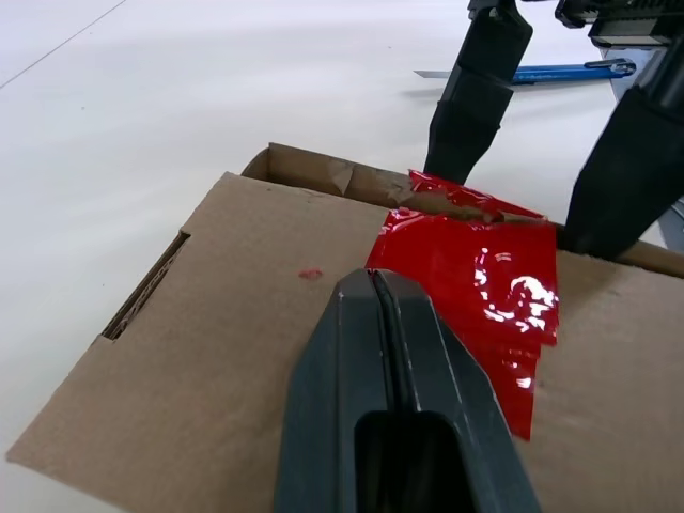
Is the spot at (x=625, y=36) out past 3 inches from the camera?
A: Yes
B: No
A
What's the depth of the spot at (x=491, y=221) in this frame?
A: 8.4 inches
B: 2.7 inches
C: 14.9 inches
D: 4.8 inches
D
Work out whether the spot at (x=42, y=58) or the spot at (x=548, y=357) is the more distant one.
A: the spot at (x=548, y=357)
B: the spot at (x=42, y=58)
B
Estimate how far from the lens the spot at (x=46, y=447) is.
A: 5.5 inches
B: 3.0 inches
B
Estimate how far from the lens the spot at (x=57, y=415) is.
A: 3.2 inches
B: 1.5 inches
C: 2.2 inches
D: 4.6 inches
A
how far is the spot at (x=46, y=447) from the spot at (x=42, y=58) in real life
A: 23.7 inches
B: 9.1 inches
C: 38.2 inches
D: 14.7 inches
D
